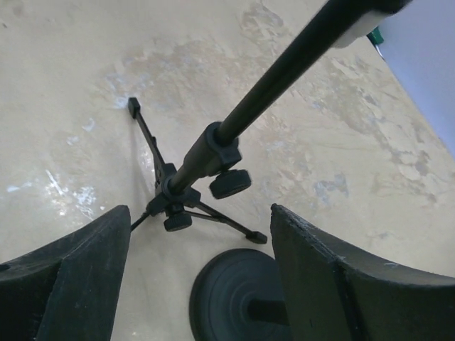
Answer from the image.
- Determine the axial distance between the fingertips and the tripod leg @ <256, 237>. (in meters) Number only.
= 0.087
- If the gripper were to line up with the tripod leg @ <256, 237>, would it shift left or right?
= right
